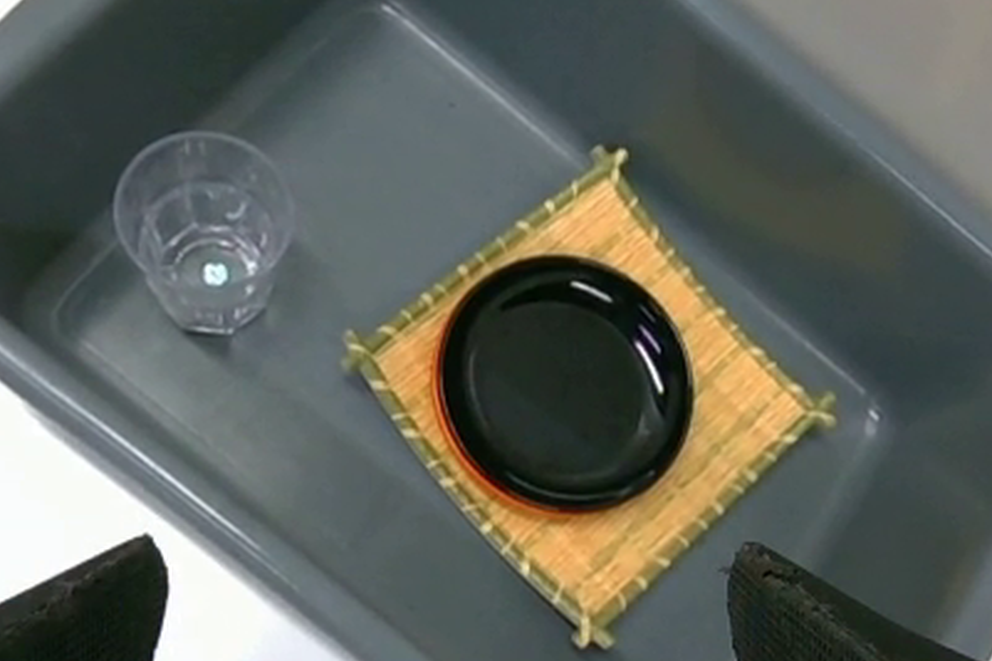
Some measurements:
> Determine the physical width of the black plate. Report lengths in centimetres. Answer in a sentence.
I'd put it at 14.7 centimetres.
